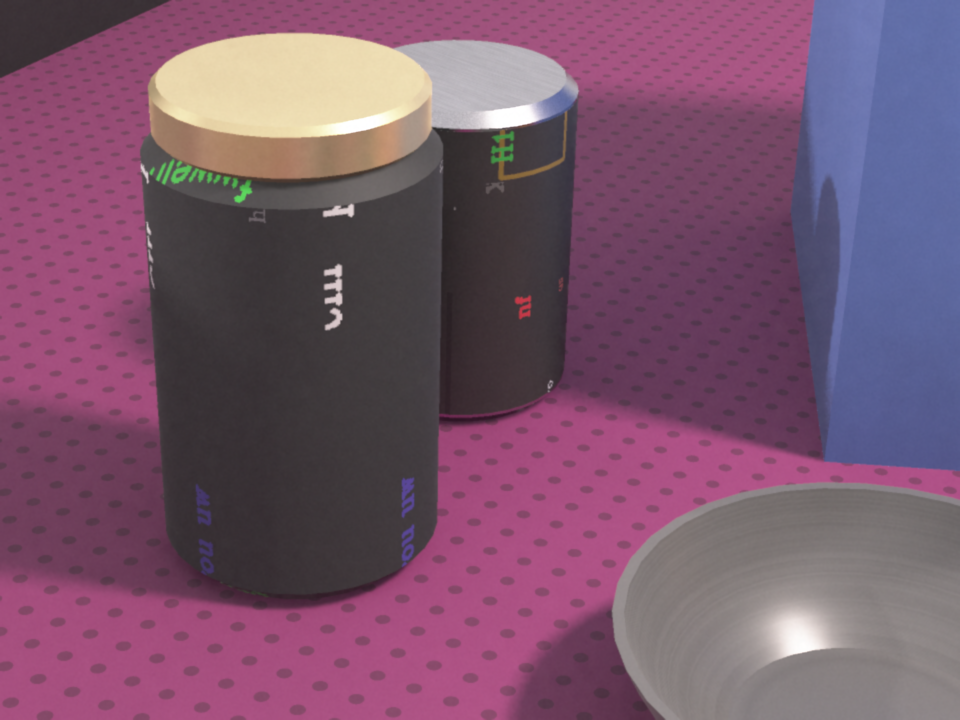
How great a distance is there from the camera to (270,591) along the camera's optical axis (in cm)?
52.4

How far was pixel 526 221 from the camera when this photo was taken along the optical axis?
58.9cm

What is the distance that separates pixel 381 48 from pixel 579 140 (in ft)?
1.102

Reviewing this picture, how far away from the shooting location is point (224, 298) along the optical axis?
18.99 inches

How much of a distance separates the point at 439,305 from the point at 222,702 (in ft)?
0.404

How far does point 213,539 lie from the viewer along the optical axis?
0.523m

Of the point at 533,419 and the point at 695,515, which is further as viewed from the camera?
the point at 533,419

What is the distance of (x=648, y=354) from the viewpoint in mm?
666

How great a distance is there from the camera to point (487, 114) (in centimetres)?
56.9

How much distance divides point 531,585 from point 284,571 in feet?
0.239

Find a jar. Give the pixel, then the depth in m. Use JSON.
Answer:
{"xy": [295, 309], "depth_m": 0.481}

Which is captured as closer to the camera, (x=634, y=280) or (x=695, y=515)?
(x=695, y=515)

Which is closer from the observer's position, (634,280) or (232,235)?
(232,235)

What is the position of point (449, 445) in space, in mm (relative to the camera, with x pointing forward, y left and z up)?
(608, 10, -28)

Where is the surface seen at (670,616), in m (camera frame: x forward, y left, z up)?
(0.492, -0.050, -0.068)

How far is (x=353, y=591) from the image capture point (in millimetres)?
536

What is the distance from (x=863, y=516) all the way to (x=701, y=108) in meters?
0.395

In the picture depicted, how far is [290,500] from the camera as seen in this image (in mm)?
509
